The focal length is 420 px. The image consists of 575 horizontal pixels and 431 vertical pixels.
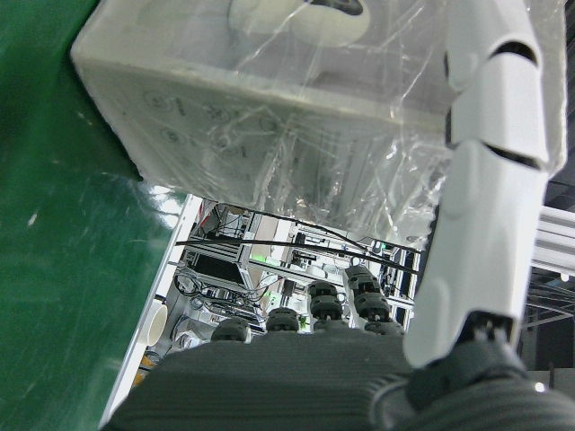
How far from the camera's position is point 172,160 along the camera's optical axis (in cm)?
17.1

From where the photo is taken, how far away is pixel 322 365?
0.094m

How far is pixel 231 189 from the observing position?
0.183 meters

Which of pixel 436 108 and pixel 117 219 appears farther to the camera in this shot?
pixel 117 219

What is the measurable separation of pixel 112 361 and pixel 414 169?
20.0 cm

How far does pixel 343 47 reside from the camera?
128mm

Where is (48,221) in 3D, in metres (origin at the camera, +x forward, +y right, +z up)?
(0.141, -0.081, -0.001)

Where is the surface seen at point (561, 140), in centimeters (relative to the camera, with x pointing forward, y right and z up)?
(12.6, 8.3, 2.4)

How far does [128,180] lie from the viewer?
19.5cm

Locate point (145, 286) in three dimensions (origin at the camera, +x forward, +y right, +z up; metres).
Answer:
(0.260, -0.090, -0.043)

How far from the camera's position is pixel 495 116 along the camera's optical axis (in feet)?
0.245

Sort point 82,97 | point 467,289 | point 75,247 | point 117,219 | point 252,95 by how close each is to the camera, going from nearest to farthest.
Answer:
point 467,289, point 252,95, point 82,97, point 75,247, point 117,219

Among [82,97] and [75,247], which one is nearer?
[82,97]

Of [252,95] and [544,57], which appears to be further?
[544,57]

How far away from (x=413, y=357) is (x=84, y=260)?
0.146 m

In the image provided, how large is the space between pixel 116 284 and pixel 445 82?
179mm

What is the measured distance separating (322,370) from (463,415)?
0.031m

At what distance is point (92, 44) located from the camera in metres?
0.122

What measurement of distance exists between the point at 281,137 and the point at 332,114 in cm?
2.2

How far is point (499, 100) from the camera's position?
75 mm

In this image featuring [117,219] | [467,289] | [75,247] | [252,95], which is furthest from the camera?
[117,219]

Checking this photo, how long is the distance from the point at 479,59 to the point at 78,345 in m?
0.194

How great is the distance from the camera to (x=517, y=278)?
0.230ft
